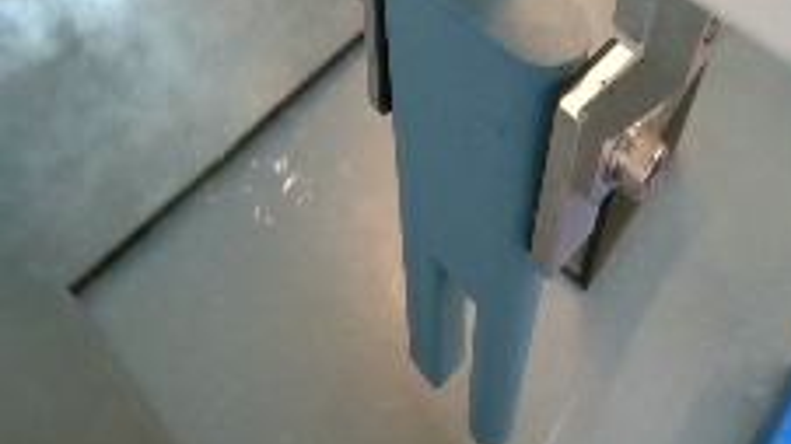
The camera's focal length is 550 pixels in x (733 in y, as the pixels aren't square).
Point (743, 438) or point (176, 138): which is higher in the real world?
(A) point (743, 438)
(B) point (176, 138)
B
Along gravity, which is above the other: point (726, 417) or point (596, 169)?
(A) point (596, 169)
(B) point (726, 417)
A
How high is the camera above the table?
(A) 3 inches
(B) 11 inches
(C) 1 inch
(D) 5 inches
B
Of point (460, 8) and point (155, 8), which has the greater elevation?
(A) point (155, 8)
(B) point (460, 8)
B
